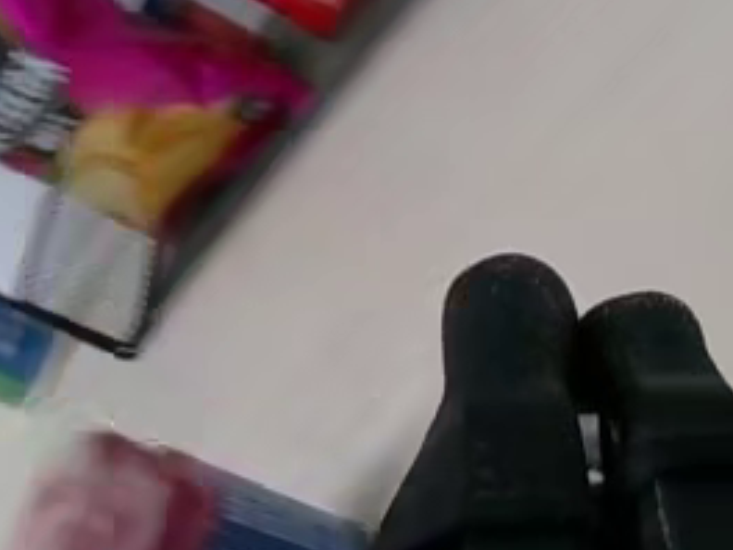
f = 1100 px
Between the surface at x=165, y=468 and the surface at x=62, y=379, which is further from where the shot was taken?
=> the surface at x=62, y=379
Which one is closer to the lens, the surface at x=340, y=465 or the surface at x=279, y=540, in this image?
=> the surface at x=279, y=540
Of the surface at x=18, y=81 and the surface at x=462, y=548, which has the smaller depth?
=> the surface at x=462, y=548
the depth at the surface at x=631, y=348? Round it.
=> approx. 0.09m
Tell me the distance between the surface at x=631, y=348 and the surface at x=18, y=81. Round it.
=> approx. 0.45m
